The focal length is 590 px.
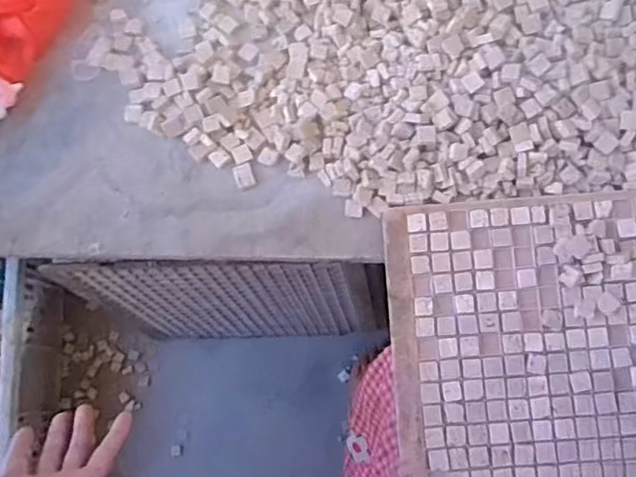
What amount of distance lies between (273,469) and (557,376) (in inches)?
23.86

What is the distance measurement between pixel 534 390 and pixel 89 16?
0.541 metres

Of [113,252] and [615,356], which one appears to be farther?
[113,252]

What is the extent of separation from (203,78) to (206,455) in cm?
63.5

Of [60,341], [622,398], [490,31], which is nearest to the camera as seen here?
[622,398]

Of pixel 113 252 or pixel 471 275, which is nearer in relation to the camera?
pixel 471 275

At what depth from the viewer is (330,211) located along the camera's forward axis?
510 mm

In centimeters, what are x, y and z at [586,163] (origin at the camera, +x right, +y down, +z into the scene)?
(22.4, -6.2, 46.3)

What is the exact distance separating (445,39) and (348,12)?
3.68 inches

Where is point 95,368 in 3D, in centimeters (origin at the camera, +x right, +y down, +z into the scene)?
(-36.0, 21.5, 102.8)

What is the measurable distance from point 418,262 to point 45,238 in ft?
1.093

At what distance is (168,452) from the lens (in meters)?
0.966

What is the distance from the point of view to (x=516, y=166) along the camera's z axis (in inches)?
18.41

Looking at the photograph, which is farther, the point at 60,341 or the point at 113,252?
the point at 60,341

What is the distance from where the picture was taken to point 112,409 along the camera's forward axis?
1021 millimetres

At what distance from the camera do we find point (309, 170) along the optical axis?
520mm

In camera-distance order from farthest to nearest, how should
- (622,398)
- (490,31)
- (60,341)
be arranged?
(60,341), (490,31), (622,398)

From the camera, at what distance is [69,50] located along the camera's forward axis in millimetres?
596

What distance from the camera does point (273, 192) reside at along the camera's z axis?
52.2 cm

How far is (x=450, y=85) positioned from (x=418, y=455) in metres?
0.310

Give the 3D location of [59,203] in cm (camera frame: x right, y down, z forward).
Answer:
(-22.9, -3.2, 56.2)

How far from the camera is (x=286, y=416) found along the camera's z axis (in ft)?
3.136

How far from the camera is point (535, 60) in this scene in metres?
0.472
